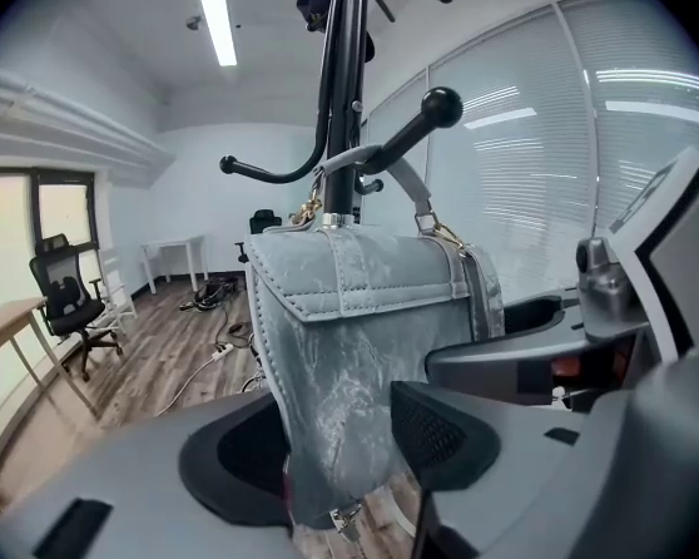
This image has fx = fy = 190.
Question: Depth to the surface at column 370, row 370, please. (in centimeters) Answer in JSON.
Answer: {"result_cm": 9.2}

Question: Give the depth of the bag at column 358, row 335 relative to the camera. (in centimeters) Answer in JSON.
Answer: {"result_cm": 10.2}

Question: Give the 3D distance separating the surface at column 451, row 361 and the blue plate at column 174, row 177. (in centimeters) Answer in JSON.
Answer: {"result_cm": null}

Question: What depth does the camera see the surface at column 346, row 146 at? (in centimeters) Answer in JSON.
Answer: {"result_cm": 16.4}

